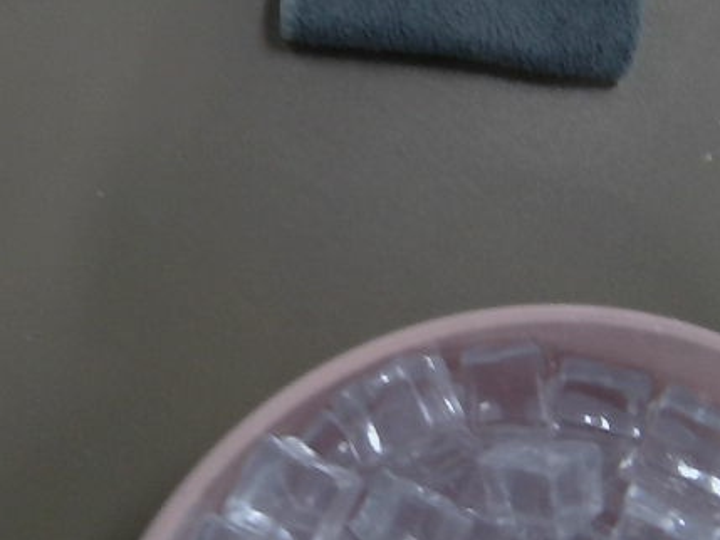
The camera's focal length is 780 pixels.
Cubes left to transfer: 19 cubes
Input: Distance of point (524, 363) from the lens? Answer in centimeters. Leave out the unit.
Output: 18.5
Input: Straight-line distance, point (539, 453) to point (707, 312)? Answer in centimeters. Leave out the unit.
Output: 11.0
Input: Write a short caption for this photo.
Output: Clear cubes in a pink bowl near a blue-grey cloth.
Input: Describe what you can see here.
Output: A round pink container filled with clear, ice-like cubes sits on a grey-brown surface, with part of a folded blue-grey cloth at the top.
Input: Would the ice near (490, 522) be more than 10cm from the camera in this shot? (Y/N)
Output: Y
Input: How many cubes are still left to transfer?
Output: There are 19 cubes left to transfer.
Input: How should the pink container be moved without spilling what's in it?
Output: Keep it level and move it slowly, since it is full of loose clear cubes.
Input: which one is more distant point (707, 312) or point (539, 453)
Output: point (707, 312)
